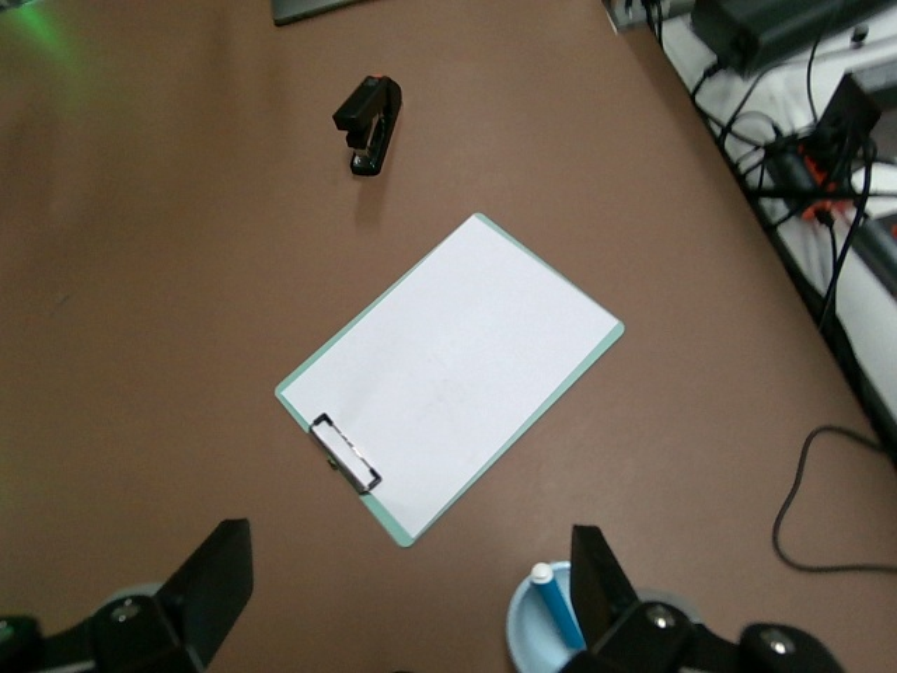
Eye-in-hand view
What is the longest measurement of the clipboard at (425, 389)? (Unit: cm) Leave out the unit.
30.6
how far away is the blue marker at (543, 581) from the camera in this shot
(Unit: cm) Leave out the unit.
36.8
